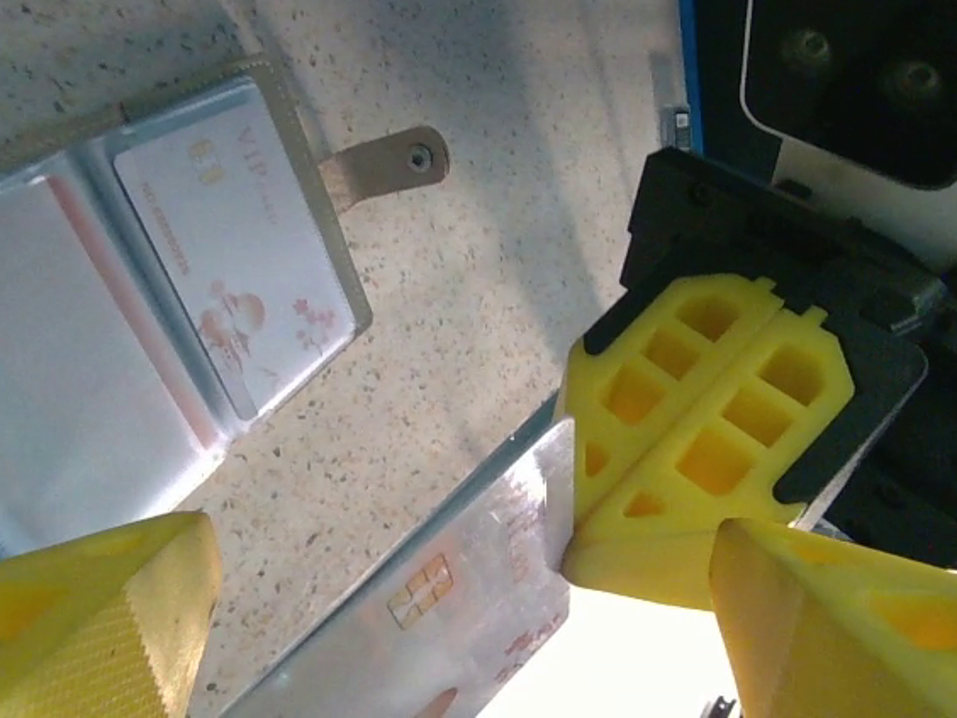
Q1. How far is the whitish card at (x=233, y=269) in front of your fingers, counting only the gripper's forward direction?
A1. about 11.3 cm

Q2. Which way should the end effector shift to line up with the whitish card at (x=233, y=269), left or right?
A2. left

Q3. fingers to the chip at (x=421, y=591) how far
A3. about 1.1 cm

